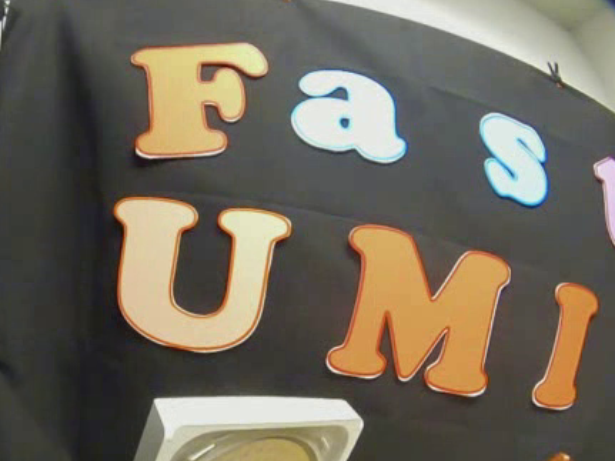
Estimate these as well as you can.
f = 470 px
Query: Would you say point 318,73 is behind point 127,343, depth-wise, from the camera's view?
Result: Yes.
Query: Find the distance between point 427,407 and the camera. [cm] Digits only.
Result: 76.4
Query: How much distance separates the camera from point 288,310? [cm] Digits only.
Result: 74.4
